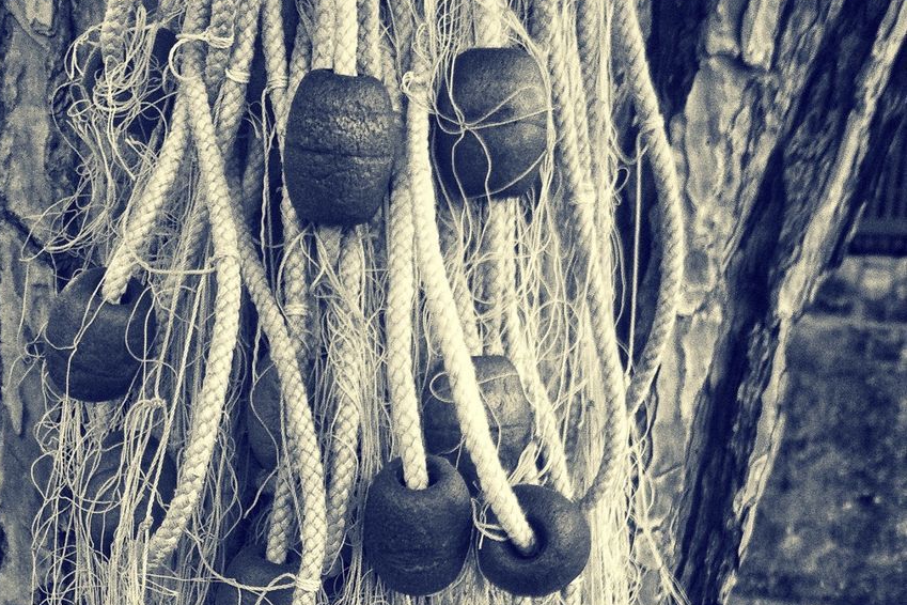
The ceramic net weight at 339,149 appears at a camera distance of 88.4 centimeters.
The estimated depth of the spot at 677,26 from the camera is 105.5 centimeters.
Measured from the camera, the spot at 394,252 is 93.0 centimeters away.
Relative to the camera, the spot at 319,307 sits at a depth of 95.6 centimeters.
